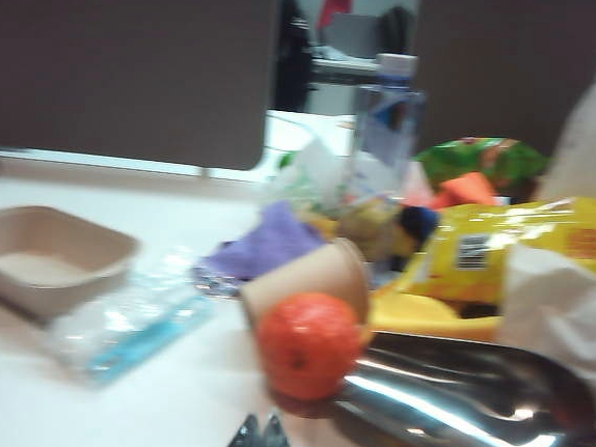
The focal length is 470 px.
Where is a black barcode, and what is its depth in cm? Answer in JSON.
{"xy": [472, 251], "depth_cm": 41.4}
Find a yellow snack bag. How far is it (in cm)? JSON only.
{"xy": [519, 247], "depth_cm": 38.6}
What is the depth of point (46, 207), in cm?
51.0
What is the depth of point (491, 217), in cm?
43.9
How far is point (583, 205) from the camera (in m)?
0.411
